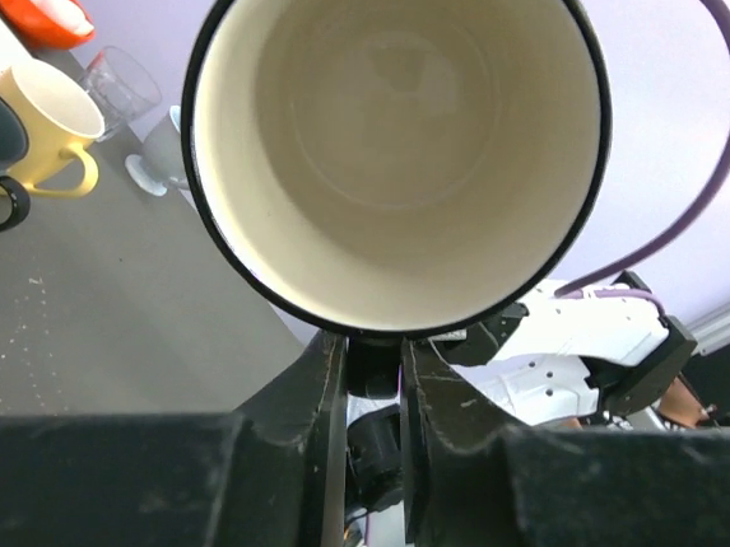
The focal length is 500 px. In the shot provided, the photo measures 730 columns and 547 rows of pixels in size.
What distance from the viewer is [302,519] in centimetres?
6.1

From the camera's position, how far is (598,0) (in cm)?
63.5

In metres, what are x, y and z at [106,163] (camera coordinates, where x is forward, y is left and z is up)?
(0.609, 0.318, 0.136)

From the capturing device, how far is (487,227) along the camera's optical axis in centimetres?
12.8

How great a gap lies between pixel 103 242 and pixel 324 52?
48.3 cm

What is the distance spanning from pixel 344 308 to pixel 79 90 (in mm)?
454

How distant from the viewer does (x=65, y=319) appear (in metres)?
0.43

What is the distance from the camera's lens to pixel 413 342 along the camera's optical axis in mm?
117

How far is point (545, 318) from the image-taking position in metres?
0.39

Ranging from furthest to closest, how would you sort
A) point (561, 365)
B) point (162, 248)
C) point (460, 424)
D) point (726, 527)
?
point (162, 248) > point (561, 365) > point (460, 424) > point (726, 527)

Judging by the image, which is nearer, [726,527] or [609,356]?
[726,527]

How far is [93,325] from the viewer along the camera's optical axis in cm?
45.2

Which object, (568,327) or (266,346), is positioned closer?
(568,327)

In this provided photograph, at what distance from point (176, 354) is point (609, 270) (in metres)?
0.43

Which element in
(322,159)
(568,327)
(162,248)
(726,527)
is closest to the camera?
(726,527)

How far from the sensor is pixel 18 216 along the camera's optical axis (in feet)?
1.18

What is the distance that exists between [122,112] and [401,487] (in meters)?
0.55

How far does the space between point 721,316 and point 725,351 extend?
0.12 metres

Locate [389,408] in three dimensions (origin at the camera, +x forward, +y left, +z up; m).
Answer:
(0.538, -0.026, -0.146)

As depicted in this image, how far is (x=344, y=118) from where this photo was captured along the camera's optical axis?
134 mm

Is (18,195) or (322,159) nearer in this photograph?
(322,159)

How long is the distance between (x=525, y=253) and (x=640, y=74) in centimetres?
69.9

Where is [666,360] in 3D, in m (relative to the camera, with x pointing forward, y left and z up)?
(0.445, -0.273, -0.079)
